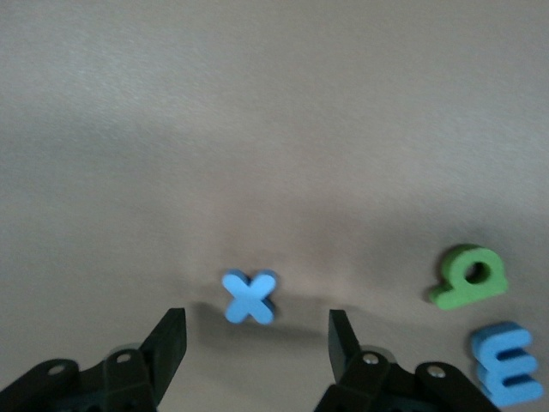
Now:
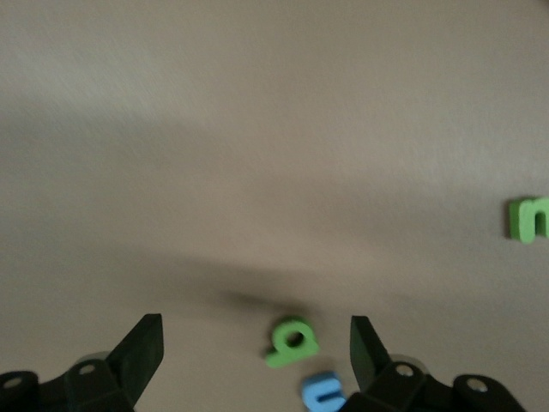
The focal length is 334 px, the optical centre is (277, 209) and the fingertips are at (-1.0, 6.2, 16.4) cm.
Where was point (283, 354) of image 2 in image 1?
[461, 292]
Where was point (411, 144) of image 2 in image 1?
out of view
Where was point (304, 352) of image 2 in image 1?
[488, 290]
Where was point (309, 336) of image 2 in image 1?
[496, 268]
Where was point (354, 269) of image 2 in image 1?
out of view
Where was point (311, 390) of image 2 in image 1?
[491, 344]
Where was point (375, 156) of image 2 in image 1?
out of view
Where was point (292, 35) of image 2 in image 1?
out of view
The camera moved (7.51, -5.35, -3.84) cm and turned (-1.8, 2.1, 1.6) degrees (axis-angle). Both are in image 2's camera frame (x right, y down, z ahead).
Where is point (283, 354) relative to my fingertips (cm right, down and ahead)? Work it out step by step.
In image 1: (461, 292)
Lens distortion: small
With the camera's turn undone = (461, 292) rotated by (1.8, -2.1, -1.6) degrees = (446, 275)
Parallax in x = 446 - 283 = 163 px
Pixels from centre = 446 - 277 = 169 px
Depth = (focal length * move right - pixels from centre * move ahead) / parallax = (334 * 7.51 - 169 * (-3.84)) / 163 = (2508.34 - (-648.96)) / 163 = 3157.3 / 163 = 19.4 cm
Right of the camera = (x - centre x) * depth / focal length = (283 - 277) * 19.4 / 334 = 0.3 cm
Down from the camera = (y - centre y) * depth / focal length = (354 - 209) * 19.4 / 334 = 8.4 cm
From the fingertips = (right, down, depth) - fingertips = (0.3, 8.4, 19.4) - (-1.0, 6.2, 16.4) = (1.3, 2.2, 3.0) cm
Would closing now pinch that exact spot? no
